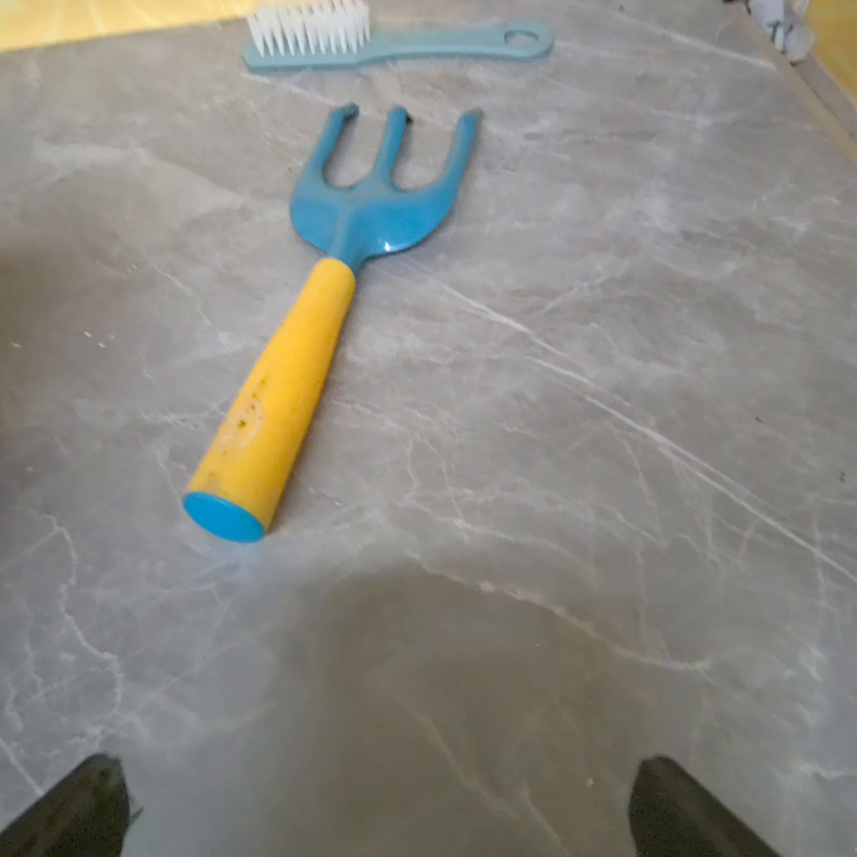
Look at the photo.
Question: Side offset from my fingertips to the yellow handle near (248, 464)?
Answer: left: 4 centimeters

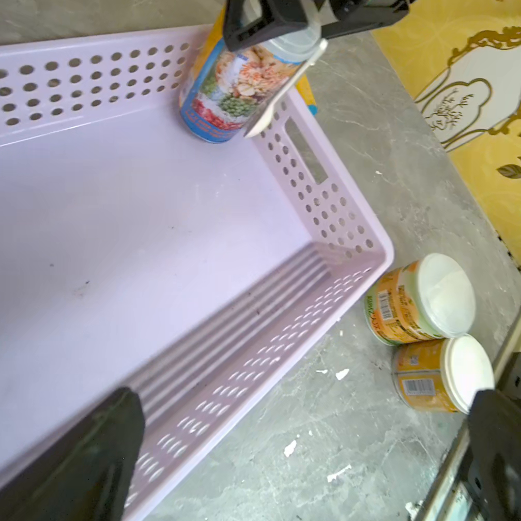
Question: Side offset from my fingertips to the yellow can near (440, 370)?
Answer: right: 13 centimeters

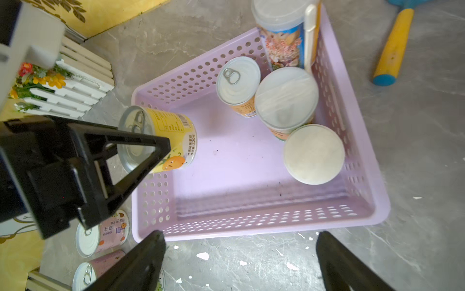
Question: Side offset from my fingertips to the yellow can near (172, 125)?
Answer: left: 8 centimeters

